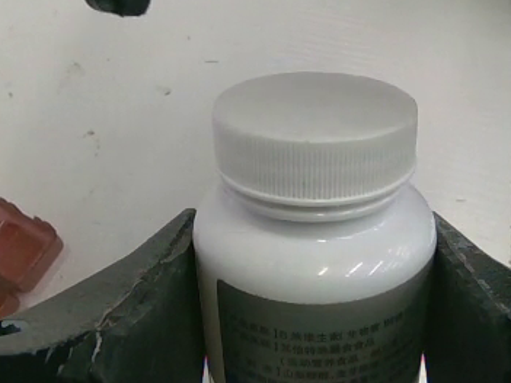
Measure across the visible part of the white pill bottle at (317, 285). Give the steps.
True size ≈ 4.5 cm
Opposite edges: (198, 285), (428, 285)
Size in the image = 428 − 198 = 230 px
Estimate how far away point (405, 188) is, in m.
0.114
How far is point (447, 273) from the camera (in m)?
0.109
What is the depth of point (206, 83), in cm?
30.1
